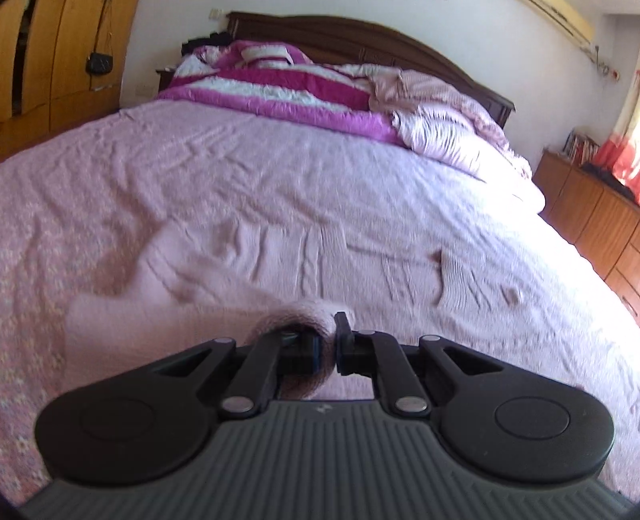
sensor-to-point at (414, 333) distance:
0.24 m
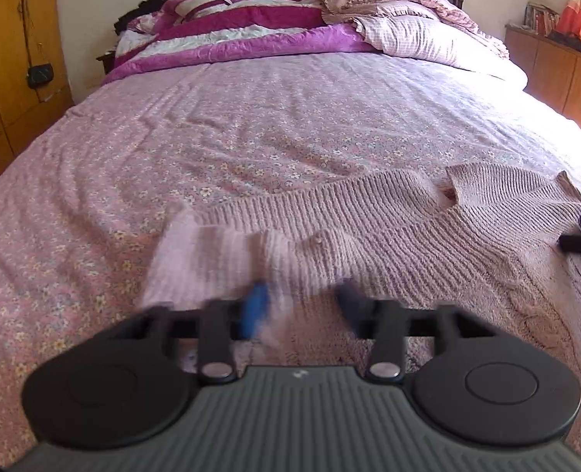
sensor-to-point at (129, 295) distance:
0.17 m
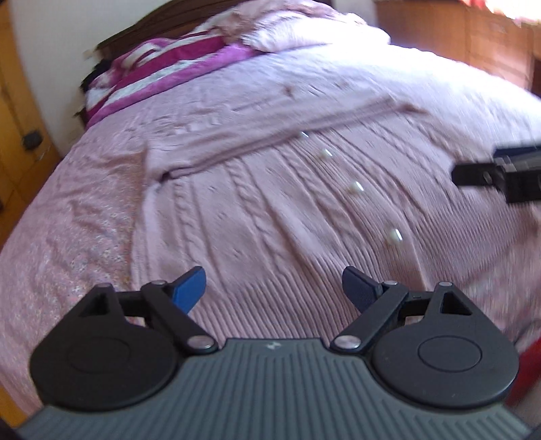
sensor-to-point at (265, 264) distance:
0.19 m
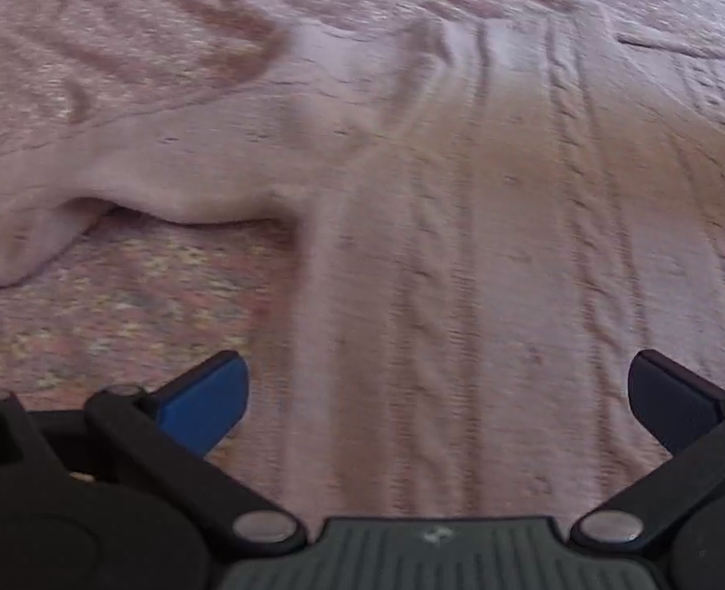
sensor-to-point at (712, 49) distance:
0.34 m
